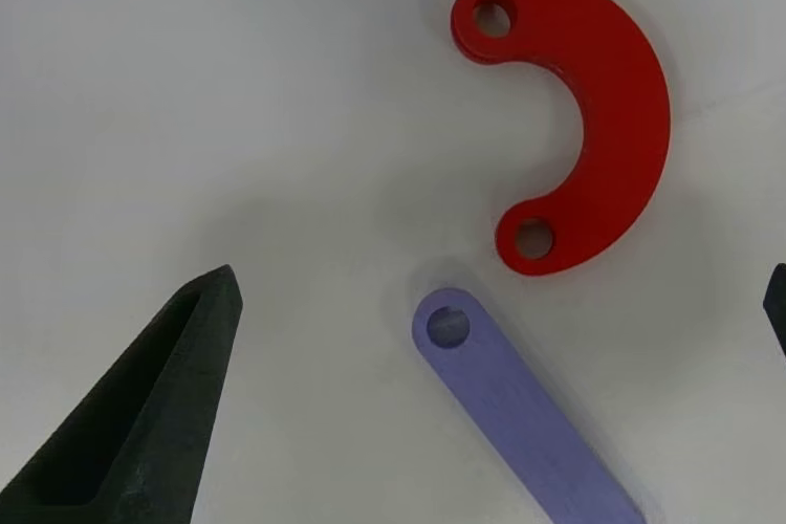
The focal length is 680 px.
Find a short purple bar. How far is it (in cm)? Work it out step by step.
Pixel: (533, 433)
Endpoints: (503, 460), (564, 413)
Span in the image = sqrt((564 - 503)**2 + (460 - 413)**2) = 77 px
Actual span ~ 1.9 cm
Distance from the camera = focal length * actual span / span in the image = 680 * 1.9 / 77 = 16.8 cm
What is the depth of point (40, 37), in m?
0.159
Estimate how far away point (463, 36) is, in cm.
15.1
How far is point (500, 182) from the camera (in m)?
0.163
